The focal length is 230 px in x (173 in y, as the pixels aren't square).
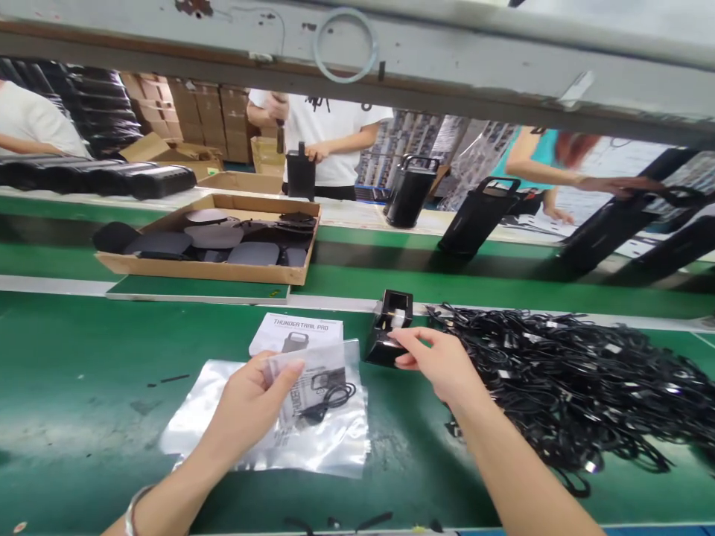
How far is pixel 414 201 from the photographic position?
30.19 inches

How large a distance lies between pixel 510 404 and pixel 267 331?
0.35m

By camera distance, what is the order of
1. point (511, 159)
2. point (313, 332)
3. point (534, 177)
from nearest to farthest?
point (313, 332), point (534, 177), point (511, 159)

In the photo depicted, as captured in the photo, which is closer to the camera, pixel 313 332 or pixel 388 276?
pixel 313 332

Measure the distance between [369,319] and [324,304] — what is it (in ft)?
0.30

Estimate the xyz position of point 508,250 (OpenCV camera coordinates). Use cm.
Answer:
(55.9, -8.5, 89.7)

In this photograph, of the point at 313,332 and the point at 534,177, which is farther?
the point at 534,177

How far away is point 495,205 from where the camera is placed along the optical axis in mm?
602

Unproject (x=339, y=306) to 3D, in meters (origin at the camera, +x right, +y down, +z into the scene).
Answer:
(-0.035, 0.096, 0.439)

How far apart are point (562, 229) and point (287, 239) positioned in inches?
46.34

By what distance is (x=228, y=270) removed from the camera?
0.39 metres

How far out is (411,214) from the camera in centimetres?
80.6

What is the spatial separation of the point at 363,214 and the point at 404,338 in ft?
2.32

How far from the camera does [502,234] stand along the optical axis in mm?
903

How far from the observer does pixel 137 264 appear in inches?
14.72

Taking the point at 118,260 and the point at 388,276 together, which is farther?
the point at 388,276

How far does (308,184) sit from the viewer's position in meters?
0.83

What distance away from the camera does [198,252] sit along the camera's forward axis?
430mm

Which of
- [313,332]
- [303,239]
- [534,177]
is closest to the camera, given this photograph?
[313,332]

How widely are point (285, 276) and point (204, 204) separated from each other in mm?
479

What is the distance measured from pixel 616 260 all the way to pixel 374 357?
1.21 metres

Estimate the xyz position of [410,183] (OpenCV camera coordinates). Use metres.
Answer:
(0.161, -0.343, 0.725)

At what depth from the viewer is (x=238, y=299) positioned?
0.40m
